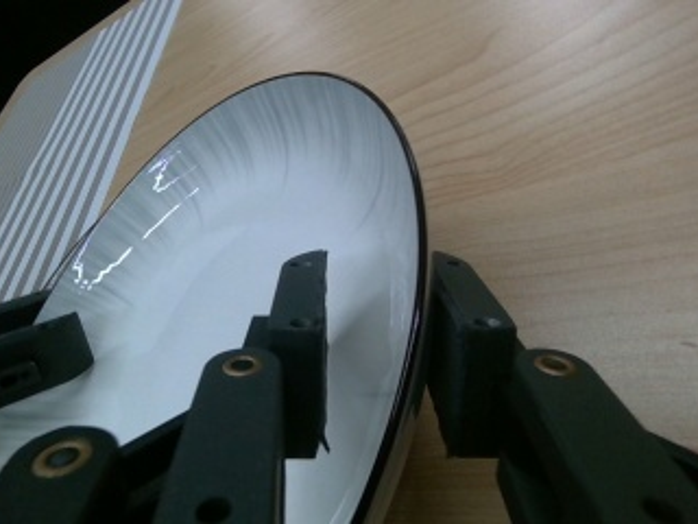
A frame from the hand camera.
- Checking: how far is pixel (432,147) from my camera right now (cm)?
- 18.6 cm
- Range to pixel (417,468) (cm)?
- 13.1 cm
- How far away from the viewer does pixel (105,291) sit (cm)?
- 20.2 cm
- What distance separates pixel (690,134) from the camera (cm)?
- 13.9 cm
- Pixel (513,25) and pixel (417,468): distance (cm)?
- 17.5 cm
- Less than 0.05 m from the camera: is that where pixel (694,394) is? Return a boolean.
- False
